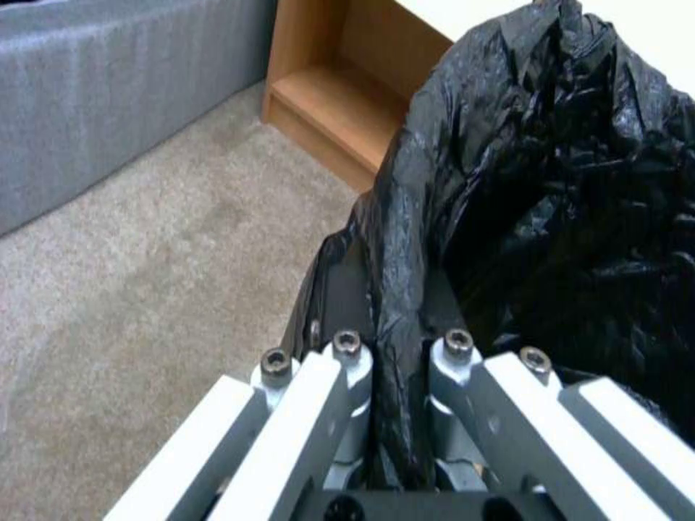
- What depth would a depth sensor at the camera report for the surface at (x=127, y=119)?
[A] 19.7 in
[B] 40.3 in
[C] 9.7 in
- A
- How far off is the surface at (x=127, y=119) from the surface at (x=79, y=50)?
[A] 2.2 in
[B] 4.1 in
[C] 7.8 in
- B
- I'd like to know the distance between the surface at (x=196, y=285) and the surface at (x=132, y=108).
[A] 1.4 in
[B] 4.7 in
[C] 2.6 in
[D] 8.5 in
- D
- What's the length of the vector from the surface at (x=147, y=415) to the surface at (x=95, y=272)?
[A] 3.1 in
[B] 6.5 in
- B
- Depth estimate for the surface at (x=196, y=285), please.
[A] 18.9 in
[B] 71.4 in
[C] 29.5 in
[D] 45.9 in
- A
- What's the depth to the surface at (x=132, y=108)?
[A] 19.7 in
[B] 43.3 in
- A
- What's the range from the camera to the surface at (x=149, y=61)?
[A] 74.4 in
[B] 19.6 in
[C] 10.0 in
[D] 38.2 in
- B
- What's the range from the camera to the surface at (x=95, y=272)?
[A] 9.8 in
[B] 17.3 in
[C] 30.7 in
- B
